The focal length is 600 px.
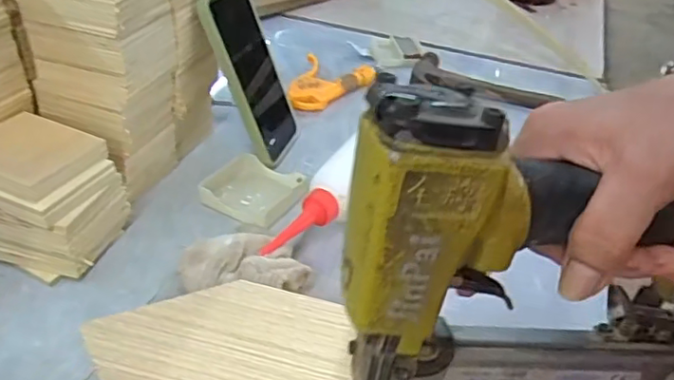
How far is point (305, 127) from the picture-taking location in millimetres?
642

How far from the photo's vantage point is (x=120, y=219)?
0.480 m

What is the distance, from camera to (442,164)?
0.204 metres

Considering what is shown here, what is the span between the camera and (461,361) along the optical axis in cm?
27.0

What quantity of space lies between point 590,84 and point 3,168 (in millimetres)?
704

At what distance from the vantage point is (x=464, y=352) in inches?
10.64

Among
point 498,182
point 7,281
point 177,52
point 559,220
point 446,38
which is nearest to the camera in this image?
point 498,182

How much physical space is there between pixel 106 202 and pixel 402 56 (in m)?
0.470

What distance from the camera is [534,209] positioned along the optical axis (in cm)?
23.0

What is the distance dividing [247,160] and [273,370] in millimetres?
299

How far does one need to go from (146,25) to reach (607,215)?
0.373 metres

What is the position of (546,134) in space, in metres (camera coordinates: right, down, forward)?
(0.086, -0.023, 0.245)

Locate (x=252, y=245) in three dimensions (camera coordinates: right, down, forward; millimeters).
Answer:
(-63, 41, 446)

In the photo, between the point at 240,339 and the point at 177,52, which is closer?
the point at 240,339

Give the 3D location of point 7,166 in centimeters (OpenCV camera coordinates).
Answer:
(-23.3, -1.6, 42.3)

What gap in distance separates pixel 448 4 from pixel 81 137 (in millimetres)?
724

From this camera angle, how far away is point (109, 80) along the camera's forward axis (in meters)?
0.457

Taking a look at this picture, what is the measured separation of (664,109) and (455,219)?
9.4 centimetres

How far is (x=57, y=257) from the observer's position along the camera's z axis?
44.3 centimetres

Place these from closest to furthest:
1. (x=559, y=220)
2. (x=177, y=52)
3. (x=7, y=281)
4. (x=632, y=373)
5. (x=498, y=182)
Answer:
(x=498, y=182) < (x=559, y=220) < (x=632, y=373) < (x=7, y=281) < (x=177, y=52)

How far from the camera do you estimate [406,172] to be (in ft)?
0.666

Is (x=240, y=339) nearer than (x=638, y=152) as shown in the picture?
No

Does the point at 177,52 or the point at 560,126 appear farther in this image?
the point at 177,52
